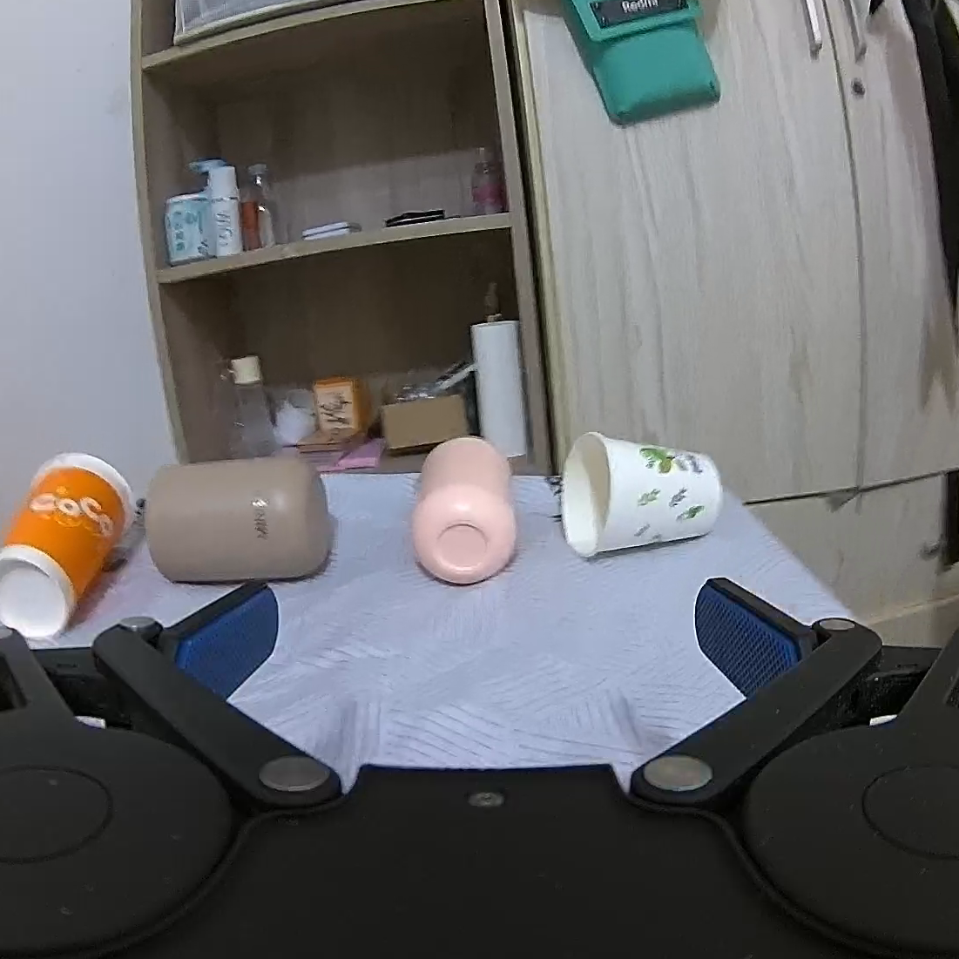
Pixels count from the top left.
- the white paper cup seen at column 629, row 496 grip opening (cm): 6.1
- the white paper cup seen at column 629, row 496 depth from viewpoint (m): 0.349
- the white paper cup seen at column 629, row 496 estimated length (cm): 10.0
